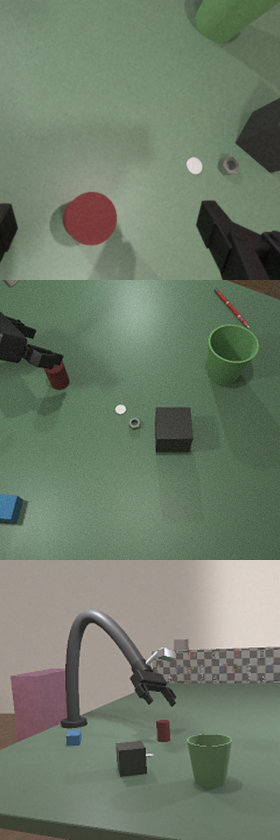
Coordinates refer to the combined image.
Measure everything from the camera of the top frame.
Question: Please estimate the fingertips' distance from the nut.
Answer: 8.3 in

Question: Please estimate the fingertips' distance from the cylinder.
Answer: 2.0 in

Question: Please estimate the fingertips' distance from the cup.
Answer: 11.4 in

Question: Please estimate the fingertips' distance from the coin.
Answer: 6.8 in

